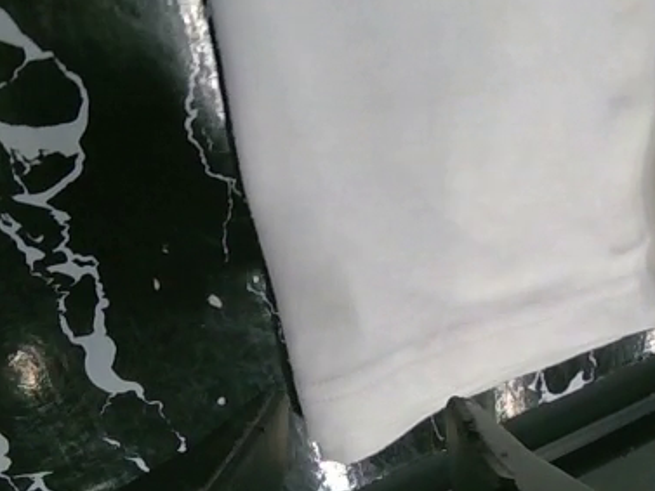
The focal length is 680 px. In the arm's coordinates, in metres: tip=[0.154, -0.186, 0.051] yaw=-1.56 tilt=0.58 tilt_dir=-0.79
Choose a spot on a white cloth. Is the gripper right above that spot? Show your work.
White cloth: at (542, 130)
Going straight down, the gripper lands at: (308, 339)
Gap right in the image ≈ 0.069 m
Gap up in the image ≈ 0.049 m
Image right, in the arm's axes = (cos(yaw), sin(yaw)) = (cos(-1.56), sin(-1.56)) = (0.011, -1.000)
Image up, in the arm's axes = (-sin(yaw), cos(yaw)) = (1.000, 0.011)
Move = gap right * image right + gap up * image up = 0.069 * (0.011, -1.000) + 0.049 * (1.000, 0.011) = (0.050, -0.068) m
New position = tip + move = (0.154, -0.186) + (0.050, -0.068) = (0.204, -0.254) m
Distance to move = sqrt(0.050^2 + (-0.068)^2) = 0.084 m
Lined up (within 0.02 m)? 0.084 >= 0.02, so no
